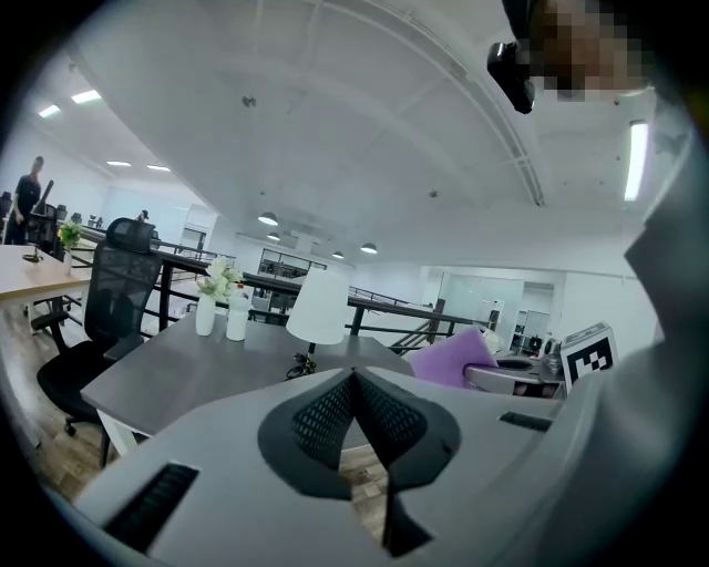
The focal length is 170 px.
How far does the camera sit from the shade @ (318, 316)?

39.2 centimetres

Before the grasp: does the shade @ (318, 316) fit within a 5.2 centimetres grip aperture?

No

